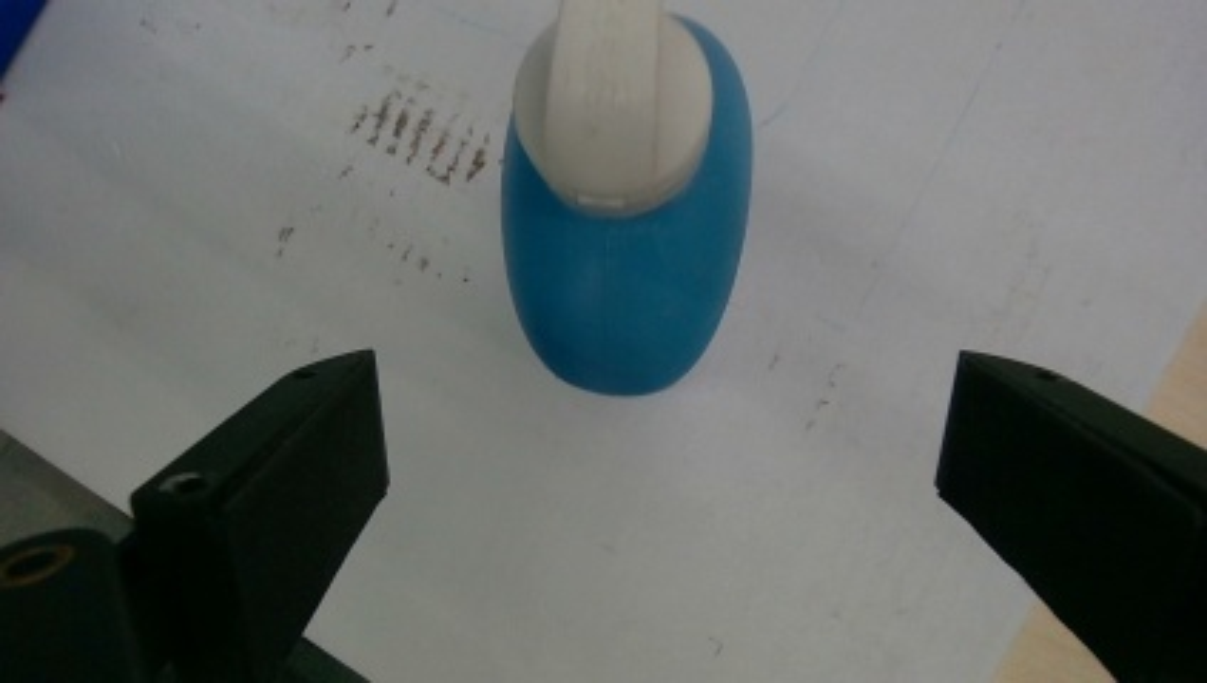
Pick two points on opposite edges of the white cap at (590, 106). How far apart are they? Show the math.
Actual span ≈ 3.1 cm
Edges: (516, 106), (710, 106)
Span in the image = 710 - 516 = 194 px
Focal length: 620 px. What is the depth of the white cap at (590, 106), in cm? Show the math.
Depth = focal length * actual span / span in the image = 620 * 3.1 / 194 = 9.9 cm
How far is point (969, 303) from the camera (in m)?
0.27
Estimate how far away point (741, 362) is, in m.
0.28
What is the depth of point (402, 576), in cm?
29.2
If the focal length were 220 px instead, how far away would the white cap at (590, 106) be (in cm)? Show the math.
Depth = focal length * actual span / span in the image = 220 * 3.1 / 194 = 3.5 cm
